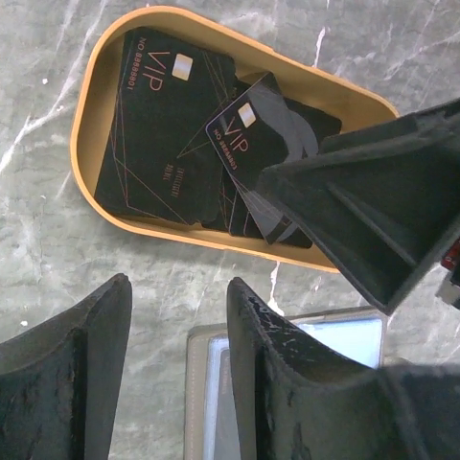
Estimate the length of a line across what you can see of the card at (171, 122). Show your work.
Real span ≈ 8.6 cm
Edge pixels: (153, 217), (187, 43)
Span in the image = sqrt((187 - 153)^2 + (217 - 43)^2) = 177 px
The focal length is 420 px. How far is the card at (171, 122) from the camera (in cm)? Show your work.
Depth = focal length * real span / span in the image = 420 * 8.6 / 177 = 20.4 cm
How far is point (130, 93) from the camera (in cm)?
19.5
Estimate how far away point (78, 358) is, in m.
0.079
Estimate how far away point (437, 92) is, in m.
0.301
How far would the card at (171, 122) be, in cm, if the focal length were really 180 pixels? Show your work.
Depth = focal length * real span / span in the image = 180 * 8.6 / 177 = 8.7 cm
